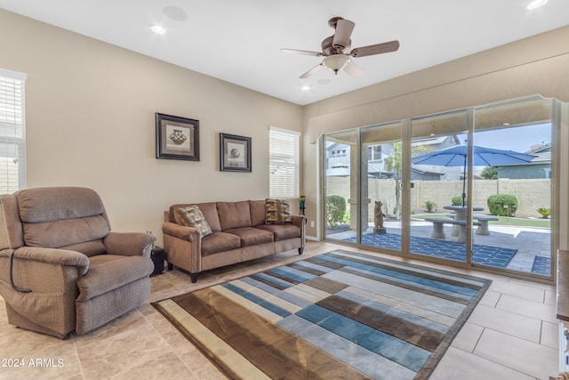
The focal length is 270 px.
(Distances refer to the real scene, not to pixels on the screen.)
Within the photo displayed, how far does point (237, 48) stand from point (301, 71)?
3.60 ft

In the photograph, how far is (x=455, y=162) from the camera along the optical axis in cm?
384

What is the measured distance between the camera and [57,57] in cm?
294

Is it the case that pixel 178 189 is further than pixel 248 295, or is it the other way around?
pixel 178 189

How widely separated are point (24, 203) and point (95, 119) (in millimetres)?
1304

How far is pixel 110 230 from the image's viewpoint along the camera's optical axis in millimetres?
2947

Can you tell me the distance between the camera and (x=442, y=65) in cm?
378

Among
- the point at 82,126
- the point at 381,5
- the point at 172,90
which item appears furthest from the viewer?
the point at 172,90

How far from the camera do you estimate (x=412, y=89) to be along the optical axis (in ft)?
13.4

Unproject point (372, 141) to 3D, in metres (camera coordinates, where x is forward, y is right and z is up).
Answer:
(4.73, 1.58, 0.86)

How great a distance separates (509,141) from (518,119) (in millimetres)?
274

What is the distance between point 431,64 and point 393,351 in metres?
3.77

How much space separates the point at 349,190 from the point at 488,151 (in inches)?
86.6

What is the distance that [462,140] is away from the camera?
12.4ft

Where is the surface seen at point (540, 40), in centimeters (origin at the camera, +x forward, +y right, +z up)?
(306, 296, 172)

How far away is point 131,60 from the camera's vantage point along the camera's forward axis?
344 cm

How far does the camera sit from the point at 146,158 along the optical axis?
141 inches

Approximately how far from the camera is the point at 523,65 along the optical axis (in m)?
3.15

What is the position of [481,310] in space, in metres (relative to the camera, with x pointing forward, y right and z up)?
(2.46, 1.82, -1.11)

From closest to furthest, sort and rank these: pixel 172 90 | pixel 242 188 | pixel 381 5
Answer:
pixel 381 5 → pixel 172 90 → pixel 242 188

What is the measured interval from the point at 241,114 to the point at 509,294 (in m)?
4.39

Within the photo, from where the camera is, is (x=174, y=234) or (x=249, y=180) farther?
(x=249, y=180)

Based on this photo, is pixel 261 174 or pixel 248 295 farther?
pixel 261 174
